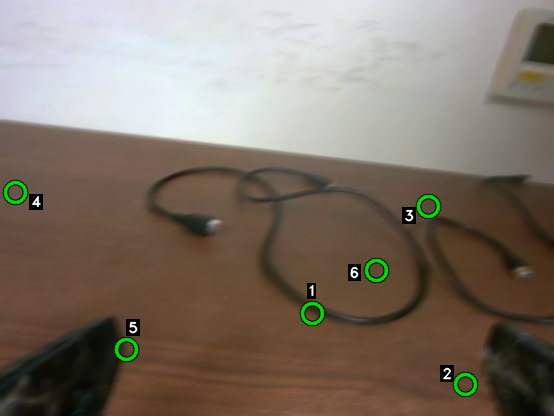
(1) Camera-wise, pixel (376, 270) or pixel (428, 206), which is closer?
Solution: pixel (376, 270)
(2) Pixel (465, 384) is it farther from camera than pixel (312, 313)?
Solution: nope
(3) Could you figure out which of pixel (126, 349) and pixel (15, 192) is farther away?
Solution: pixel (15, 192)
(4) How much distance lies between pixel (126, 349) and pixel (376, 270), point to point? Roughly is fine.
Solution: 9 inches
